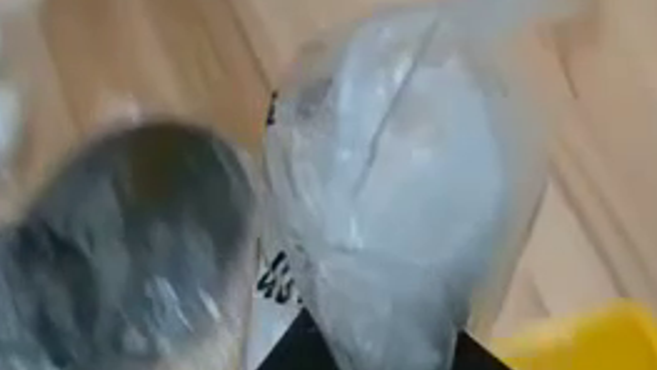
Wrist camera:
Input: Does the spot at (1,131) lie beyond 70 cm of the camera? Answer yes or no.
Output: No
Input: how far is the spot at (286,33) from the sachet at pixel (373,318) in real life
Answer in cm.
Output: 24.7 cm
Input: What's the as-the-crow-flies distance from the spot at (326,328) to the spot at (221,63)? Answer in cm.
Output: 24.7 cm
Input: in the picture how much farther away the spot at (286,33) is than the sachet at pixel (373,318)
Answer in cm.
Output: 23.4 cm
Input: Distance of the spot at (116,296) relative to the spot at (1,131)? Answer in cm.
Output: 8.4 cm
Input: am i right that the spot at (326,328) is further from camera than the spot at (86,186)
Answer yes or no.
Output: No
